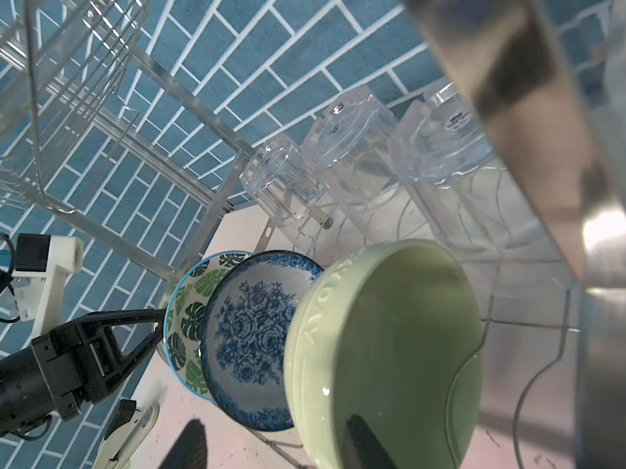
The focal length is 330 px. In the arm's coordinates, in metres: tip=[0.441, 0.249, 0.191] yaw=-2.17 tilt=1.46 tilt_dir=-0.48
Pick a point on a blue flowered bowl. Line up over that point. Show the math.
Blue flowered bowl: at (253, 302)
Spot straight below the gripper: below the picture
Gap right in the picture ~ -0.083 m
Gap up in the picture ~ 0.150 m
Picture right, in the arm's axes = (cos(yaw), sin(yaw)) = (cos(-2.17), sin(-2.17)) = (-0.564, -0.826)
Picture up, in the arm's axes = (-sin(yaw), cos(yaw)) = (0.826, -0.564)
Move = gap right * picture right + gap up * picture up = -0.083 * (-0.564, -0.826) + 0.150 * (0.826, -0.564) = (0.171, -0.016) m
New position = tip + move = (0.441, 0.249) + (0.171, -0.016) = (0.612, 0.233) m
Length of the move = sqrt(0.171**2 + (-0.016)**2) = 0.172 m
Lined up before moving (within 0.02 m)? 0.172 >= 0.02, so no
